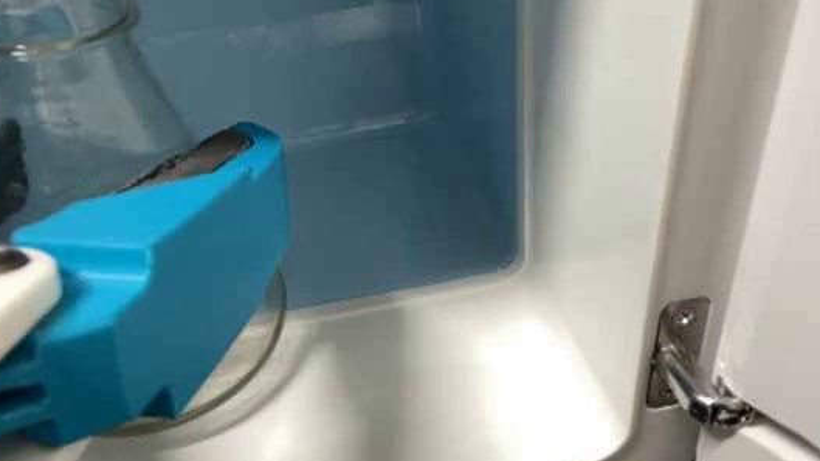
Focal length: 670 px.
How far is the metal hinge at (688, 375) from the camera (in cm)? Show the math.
Actual span ≈ 2.8 cm
Endpoints: (662, 312), (710, 427)
Span in pixels = √((710 − 662)² + (427 − 312)²) = 125 px
Depth = focal length × actual span ÷ span in pixels = 670 × 2.8 ÷ 125 = 15.0 cm
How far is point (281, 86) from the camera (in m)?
0.332
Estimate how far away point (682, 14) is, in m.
0.120
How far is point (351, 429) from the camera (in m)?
0.203
